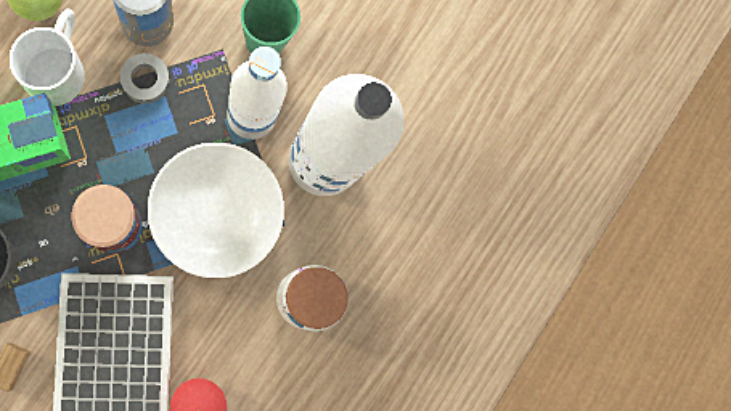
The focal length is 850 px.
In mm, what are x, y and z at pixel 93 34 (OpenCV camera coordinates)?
(-333, -211, 1003)

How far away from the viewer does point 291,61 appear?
1045 millimetres

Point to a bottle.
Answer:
[346, 134]

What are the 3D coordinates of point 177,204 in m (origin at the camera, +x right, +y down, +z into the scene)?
(-0.222, 0.000, 0.989)

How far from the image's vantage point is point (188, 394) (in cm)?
92.3

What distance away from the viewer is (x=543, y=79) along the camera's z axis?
1102mm

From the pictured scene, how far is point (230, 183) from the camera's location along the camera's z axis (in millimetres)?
1006

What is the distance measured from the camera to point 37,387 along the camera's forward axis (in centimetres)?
94.4

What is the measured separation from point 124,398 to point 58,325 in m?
0.113

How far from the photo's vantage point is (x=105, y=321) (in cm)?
94.8

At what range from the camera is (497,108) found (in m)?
1.086

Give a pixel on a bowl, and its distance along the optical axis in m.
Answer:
[216, 209], 1.000 m

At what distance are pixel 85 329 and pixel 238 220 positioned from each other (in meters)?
0.218

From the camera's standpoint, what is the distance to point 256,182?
100.0 cm
